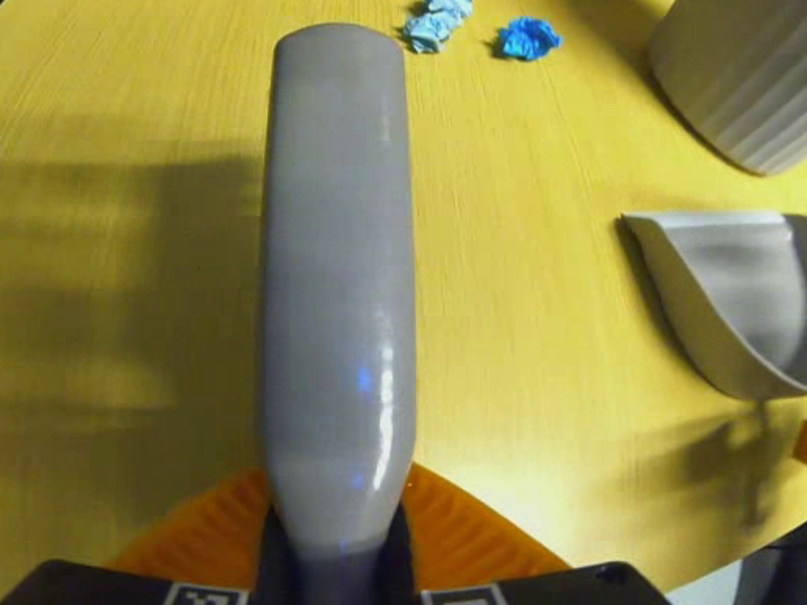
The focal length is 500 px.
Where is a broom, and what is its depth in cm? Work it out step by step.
Pixel: (338, 275)
Endpoints: (258, 407), (415, 407)
Size in the image = 415 - 258 = 157 px
Real size ≈ 3.3 cm
Depth = focal length * real size / size in the image = 500 * 3.3 / 157 = 10.5 cm
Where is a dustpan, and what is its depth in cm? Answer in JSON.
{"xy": [756, 299], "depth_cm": 25.3}
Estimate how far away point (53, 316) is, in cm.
20.1
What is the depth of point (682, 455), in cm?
20.4
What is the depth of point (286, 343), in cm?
10.0
